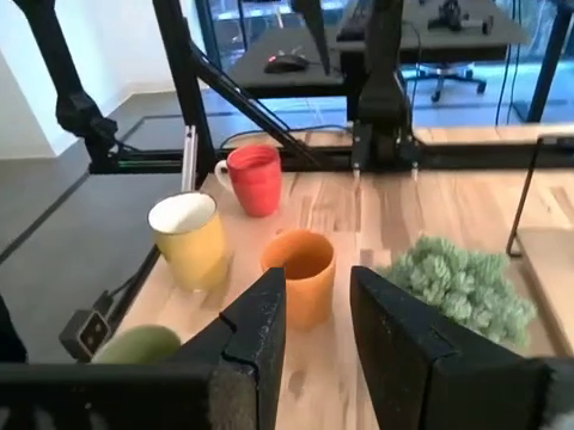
the plant located at column 452, row 276 left or right of hand: right
fingers to the orange mug located at column 301, row 251 forward along the tool axis (centimeters): 34.7
the plant located at column 452, row 276 offset from the jaw tips along pointing direction (centimeters): 21.4
